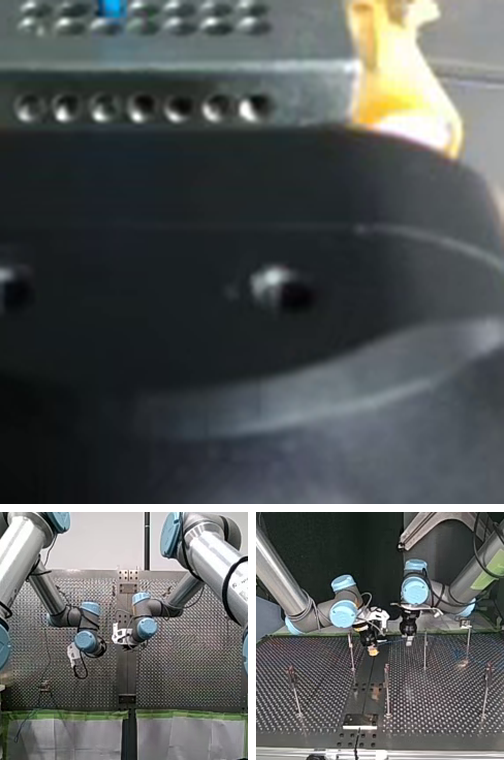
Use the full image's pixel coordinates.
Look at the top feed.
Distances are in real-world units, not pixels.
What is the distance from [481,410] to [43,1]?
0.252 feet

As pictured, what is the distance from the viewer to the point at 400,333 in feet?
0.243

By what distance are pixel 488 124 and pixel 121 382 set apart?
0.168 meters

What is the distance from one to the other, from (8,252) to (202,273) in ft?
0.048

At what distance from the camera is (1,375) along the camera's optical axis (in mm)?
68

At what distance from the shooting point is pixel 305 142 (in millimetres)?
90

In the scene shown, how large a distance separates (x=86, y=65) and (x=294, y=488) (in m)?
0.064

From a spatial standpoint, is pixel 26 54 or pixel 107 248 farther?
pixel 26 54

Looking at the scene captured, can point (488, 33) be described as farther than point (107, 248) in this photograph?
Yes

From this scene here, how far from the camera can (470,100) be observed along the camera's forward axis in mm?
222

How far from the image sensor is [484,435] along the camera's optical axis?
2.99 inches

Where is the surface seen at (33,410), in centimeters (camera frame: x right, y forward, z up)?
(-1.4, 6.7, -1.0)

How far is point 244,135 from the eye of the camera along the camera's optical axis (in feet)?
0.297

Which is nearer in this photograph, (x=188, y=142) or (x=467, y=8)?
(x=188, y=142)

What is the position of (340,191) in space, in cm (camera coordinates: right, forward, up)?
(0.7, 8.5, 0.5)

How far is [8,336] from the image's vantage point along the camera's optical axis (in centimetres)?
7.1

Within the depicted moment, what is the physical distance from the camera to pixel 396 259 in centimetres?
8.0
